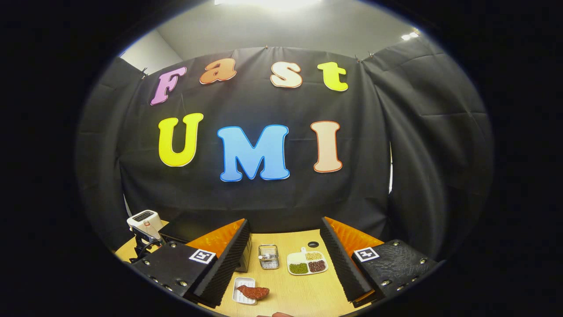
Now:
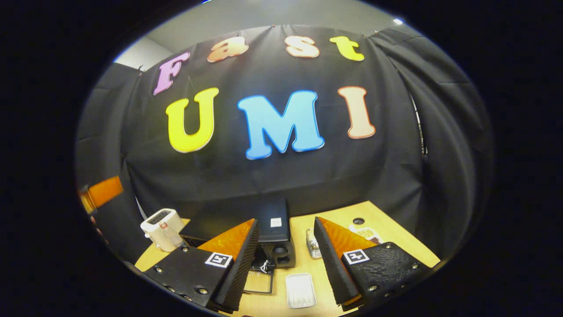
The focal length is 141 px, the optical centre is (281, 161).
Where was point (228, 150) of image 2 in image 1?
[206, 170]
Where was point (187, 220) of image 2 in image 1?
[166, 222]
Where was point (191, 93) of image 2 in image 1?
[181, 113]
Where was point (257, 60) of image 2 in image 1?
[242, 87]
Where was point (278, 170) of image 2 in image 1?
[247, 193]
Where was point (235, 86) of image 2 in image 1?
[218, 113]
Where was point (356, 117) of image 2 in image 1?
[324, 152]
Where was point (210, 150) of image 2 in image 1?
[191, 168]
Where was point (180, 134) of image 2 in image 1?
[168, 150]
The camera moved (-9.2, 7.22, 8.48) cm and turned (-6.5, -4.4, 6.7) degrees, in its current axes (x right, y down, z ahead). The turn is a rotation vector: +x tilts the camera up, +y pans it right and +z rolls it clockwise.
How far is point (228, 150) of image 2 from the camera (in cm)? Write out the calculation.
Match in image 1: (206, 170)
Lens distortion: too large to triangulate
Depth ≈ 55.1 cm
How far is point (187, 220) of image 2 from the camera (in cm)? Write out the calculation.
Match in image 1: (166, 222)
Lens distortion: too large to triangulate
Depth ≈ 56.6 cm
